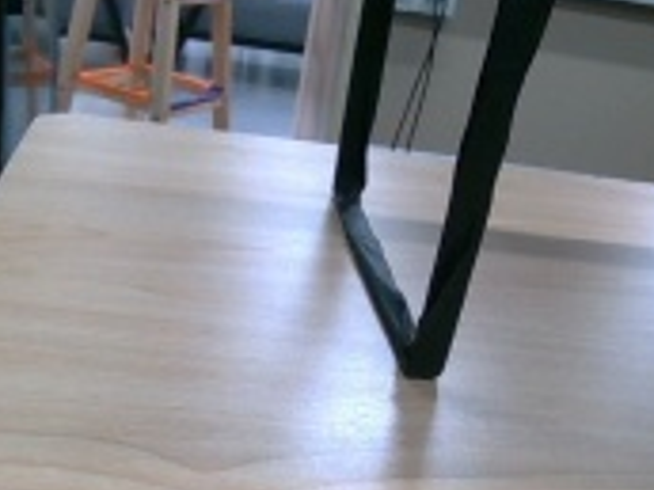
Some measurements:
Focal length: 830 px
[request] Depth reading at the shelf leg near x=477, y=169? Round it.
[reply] 22 cm
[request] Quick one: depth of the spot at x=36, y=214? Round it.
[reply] 35 cm
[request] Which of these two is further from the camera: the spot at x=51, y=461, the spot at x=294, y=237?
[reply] the spot at x=294, y=237
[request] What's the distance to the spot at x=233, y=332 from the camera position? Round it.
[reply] 28 cm
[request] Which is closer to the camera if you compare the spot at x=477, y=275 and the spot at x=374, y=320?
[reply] the spot at x=374, y=320
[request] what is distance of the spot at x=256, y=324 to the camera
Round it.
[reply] 29 cm
